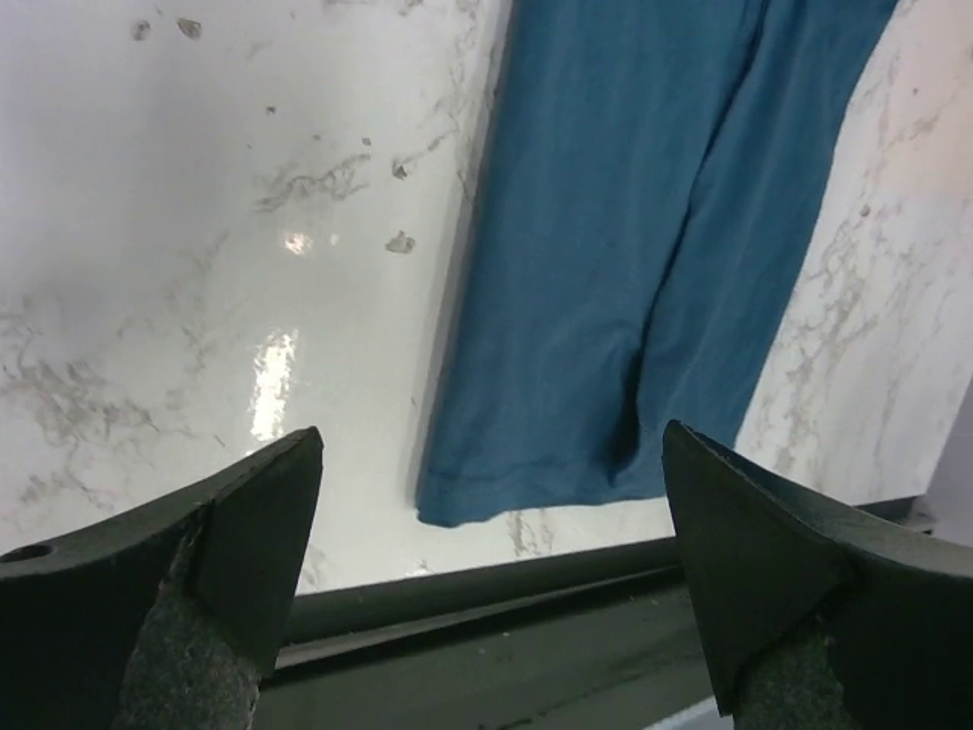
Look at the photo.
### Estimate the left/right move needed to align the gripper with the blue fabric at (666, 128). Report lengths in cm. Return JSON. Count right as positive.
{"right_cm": 7.6}

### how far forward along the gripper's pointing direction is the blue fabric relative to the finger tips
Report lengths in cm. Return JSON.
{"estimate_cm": 16.3}

